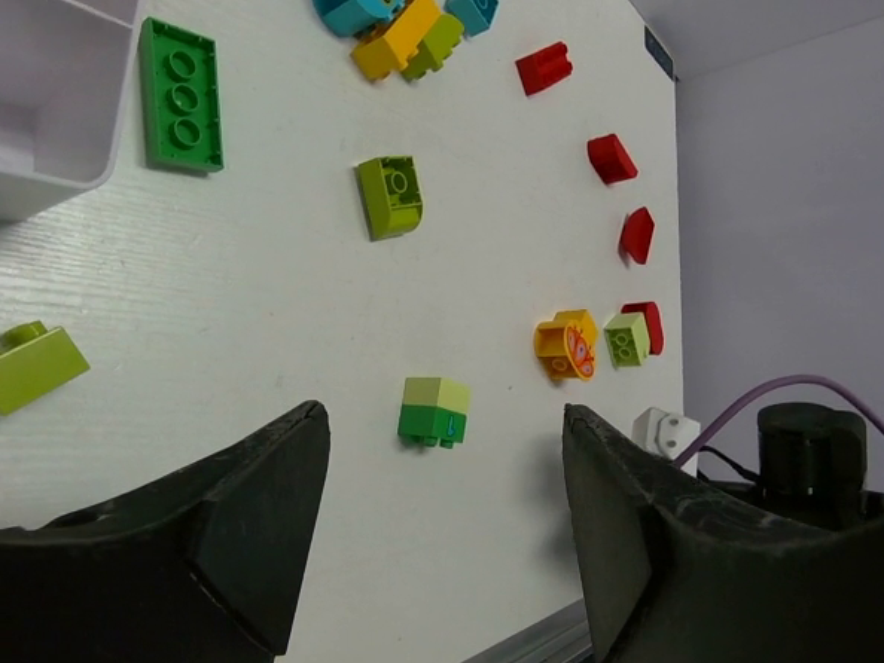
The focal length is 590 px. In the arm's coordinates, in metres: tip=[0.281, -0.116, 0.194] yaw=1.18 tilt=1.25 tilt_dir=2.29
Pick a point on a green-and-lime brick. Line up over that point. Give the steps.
Green-and-lime brick: at (433, 411)
Where the gripper would land: (130, 420)
Error right in the picture ≈ 0.168 m
Error up in the picture ≈ 0.009 m
Picture right, in the arm's axes = (cos(yaw), sin(yaw)) = (cos(1.18), sin(1.18)) = (0.381, 0.925)
Picture up, in the arm's axes = (-sin(yaw), cos(yaw)) = (-0.925, 0.381)
Move = error right × picture right + error up × picture up = 0.168 × (0.381, 0.925) + 0.009 × (-0.925, 0.381) = (0.056, 0.159) m
New position = tip + move = (0.281, -0.116) + (0.056, 0.159) = (0.337, 0.043) m
Length of the move = √(0.056² + 0.159²) = 0.169 m
Lined up before moving (within 0.02 m)? 0.169 ≥ 0.02, so no
